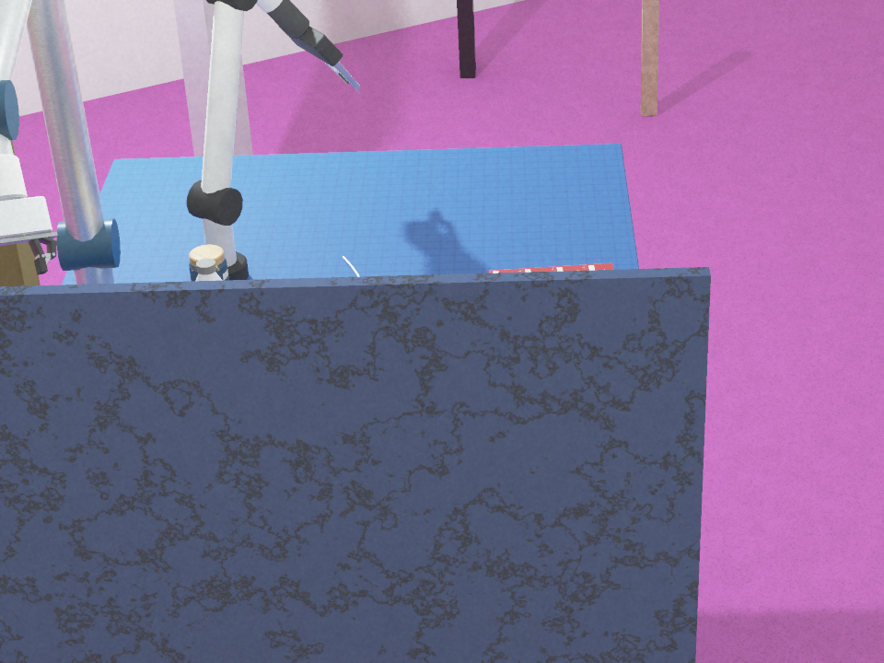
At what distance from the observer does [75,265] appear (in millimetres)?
2841

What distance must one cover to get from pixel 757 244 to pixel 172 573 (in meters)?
3.057

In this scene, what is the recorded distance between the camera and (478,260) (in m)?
3.032

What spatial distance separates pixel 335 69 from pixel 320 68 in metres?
3.042

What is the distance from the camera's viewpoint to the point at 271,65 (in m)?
6.214

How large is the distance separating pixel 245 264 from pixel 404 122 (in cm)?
283.1

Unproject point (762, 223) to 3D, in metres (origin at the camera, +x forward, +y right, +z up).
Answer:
(5.046, 0.931, 0.314)

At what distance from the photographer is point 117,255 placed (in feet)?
9.420

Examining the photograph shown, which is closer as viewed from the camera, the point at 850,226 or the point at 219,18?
the point at 219,18

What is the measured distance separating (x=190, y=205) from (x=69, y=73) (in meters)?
0.355

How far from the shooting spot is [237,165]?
3399 millimetres

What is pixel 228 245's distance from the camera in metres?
2.964

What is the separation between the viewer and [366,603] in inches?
87.33

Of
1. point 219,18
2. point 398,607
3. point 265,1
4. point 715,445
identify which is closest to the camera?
point 398,607

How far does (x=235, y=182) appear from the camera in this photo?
10.938ft

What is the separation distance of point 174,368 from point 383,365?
245 mm

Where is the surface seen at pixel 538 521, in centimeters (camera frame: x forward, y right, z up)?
(214.2, 11.8, -23.4)

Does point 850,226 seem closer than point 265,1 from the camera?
No

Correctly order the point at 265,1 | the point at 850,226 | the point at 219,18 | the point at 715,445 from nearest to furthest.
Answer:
the point at 219,18
the point at 265,1
the point at 715,445
the point at 850,226

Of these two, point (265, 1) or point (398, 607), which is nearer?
point (398, 607)

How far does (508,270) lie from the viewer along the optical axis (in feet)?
9.458

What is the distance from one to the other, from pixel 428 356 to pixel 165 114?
4057mm

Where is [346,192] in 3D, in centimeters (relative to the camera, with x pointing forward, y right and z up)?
(327.6, -17.9, 26.1)
